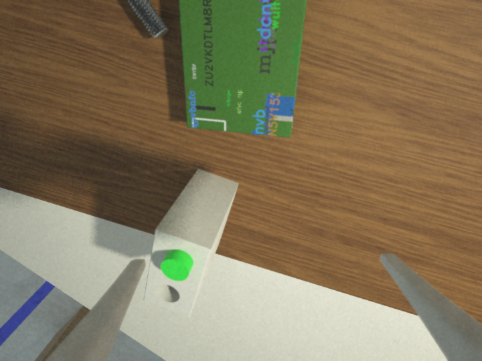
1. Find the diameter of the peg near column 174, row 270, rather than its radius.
1.7 centimeters.
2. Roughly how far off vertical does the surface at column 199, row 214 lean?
0°.
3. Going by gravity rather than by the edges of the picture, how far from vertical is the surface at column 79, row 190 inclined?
90°.
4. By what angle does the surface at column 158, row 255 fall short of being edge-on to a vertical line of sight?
90°.
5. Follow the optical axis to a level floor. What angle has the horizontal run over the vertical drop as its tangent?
32°.
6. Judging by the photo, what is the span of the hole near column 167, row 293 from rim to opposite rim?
1.7 centimeters.
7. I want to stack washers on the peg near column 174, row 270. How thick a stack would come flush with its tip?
0.9 centimeters.
